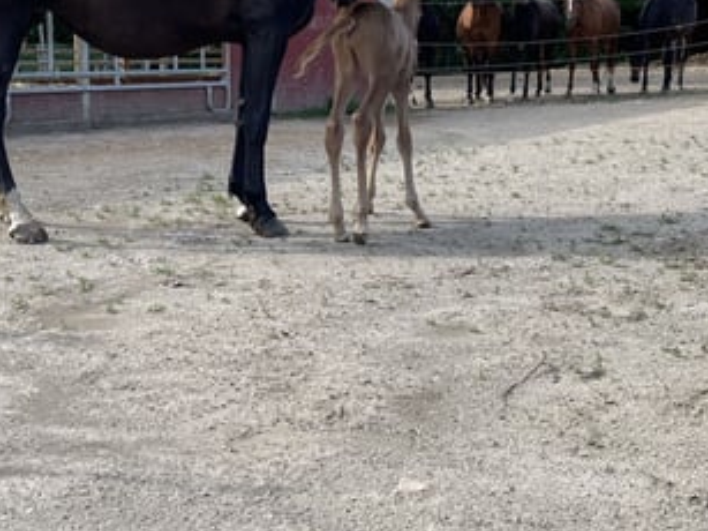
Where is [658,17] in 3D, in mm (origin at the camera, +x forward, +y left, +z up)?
(18859, -6218, 5100)

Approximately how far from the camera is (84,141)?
399 inches

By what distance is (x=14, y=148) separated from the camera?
9329 mm

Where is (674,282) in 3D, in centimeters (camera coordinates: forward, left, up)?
(422, -142, -6)

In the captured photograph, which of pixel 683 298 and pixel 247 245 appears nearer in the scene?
pixel 683 298

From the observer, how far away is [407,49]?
5.55 meters

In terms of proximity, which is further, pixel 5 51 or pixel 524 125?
pixel 524 125

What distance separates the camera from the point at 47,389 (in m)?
2.91

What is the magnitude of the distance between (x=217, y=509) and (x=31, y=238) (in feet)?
10.7

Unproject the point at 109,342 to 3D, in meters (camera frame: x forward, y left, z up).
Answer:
(3.36, 0.87, -0.27)

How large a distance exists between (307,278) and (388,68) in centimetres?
162

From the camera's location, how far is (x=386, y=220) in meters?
5.83

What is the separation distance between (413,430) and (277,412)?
1.32 feet

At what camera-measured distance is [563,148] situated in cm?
954

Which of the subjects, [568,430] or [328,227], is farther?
[328,227]

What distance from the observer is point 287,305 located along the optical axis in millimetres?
3865

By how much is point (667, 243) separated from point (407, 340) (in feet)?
7.45

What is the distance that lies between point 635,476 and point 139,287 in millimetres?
2471

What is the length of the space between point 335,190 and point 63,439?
2906 mm

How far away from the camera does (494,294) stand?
4039mm

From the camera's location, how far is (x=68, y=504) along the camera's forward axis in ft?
7.04

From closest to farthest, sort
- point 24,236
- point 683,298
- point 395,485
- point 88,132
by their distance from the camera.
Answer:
point 395,485, point 683,298, point 24,236, point 88,132

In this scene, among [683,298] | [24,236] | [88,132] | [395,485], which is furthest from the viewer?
[88,132]
